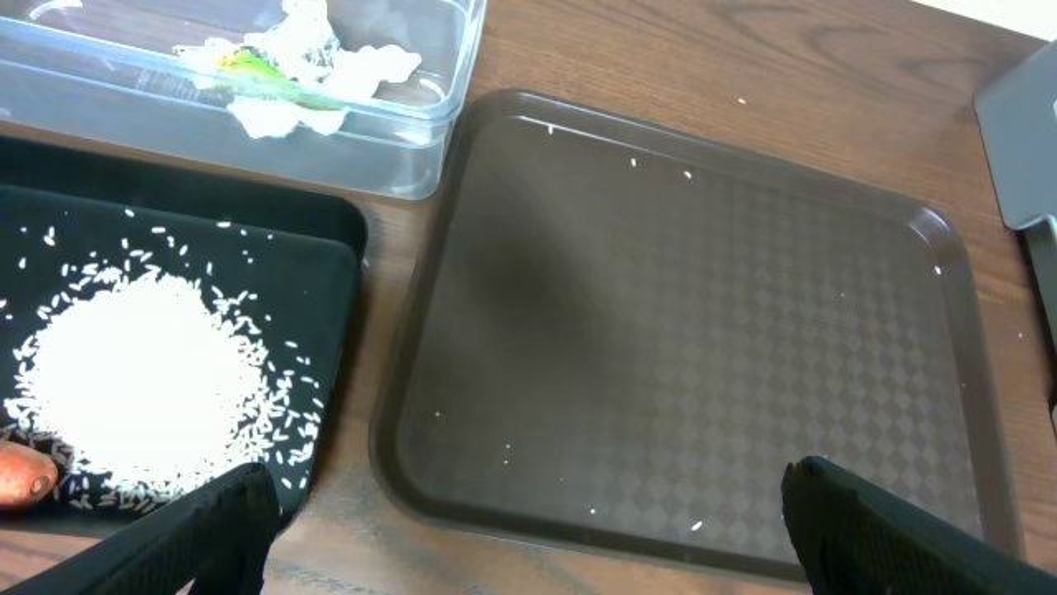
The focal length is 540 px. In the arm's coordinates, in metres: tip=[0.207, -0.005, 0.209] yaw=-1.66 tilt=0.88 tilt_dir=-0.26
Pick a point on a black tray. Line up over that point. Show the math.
Black tray: pixel (696, 316)
Spot straight below the gripper: (447, 514)
Offset right in the picture: about 0.160 m
Offset up in the picture: about 0.128 m
Picture right, in the arm's axes = (cos(yaw), sin(yaw)) = (cos(-1.66), sin(-1.66)) = (-0.089, -0.996)
Picture up, in the arm's axes = (-sin(yaw), cos(yaw)) = (0.996, -0.089)
Move = offset right * picture right + offset up * picture up = 0.160 * (-0.089, -0.996) + 0.128 * (0.996, -0.089) = (0.113, -0.171) m
Target = tip + move = (0.207, -0.005) + (0.113, -0.171) = (0.320, -0.176) m
Distance to move = sqrt(0.113^2 + (-0.171)^2) = 0.205 m
Already lined up (within 0.02 m)? 0.205 >= 0.02, so no
